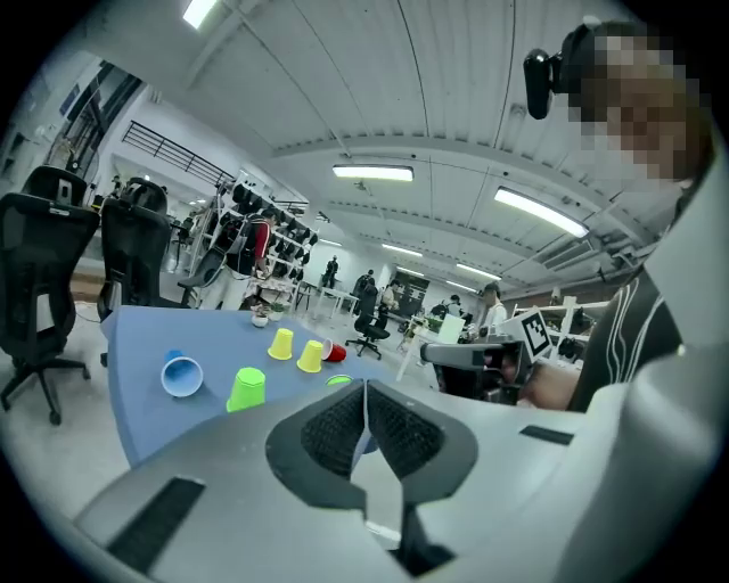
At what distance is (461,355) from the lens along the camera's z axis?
18.2 cm

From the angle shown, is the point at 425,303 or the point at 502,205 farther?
the point at 425,303

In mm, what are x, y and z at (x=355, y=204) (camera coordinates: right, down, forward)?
(-164, -2197, 3843)

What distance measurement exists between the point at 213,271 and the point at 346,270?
380.9 cm

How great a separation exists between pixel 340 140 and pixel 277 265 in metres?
2.33

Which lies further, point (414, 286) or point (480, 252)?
point (414, 286)

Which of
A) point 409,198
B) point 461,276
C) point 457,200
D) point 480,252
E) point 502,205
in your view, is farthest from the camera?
point 461,276

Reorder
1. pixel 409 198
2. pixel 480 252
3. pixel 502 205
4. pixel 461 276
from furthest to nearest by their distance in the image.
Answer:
pixel 461 276
pixel 480 252
pixel 409 198
pixel 502 205

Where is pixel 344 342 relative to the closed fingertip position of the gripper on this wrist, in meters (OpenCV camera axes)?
(-0.345, 0.815, 2.996)

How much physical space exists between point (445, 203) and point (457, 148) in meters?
1.30

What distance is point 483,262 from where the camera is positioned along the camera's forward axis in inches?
160.85

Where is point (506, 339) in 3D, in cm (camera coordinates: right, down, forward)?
(19.1, 5.9, 18.5)

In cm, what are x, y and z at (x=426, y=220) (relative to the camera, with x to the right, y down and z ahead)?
(134.2, -158.6, 332.3)

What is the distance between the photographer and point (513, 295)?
417.5cm

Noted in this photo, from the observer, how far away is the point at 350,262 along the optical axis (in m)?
5.12

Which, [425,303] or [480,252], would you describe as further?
[425,303]

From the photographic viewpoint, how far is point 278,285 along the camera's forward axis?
2.43 m

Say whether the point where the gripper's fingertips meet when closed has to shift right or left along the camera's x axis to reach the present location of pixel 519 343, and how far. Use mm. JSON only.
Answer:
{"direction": "right", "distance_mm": 191}

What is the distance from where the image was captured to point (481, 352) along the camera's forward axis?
0.18 m

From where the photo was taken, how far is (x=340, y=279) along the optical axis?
17.005 feet

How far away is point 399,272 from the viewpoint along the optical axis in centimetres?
513.9

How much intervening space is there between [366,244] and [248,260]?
371.1 centimetres

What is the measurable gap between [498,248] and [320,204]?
4.24m

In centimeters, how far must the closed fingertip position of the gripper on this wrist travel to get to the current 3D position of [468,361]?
13.9

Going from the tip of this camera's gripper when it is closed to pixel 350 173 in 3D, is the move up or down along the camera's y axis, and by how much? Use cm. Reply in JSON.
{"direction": "up", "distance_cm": 179.9}

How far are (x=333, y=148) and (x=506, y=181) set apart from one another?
2.32 metres

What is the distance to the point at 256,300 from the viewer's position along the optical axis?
2504mm
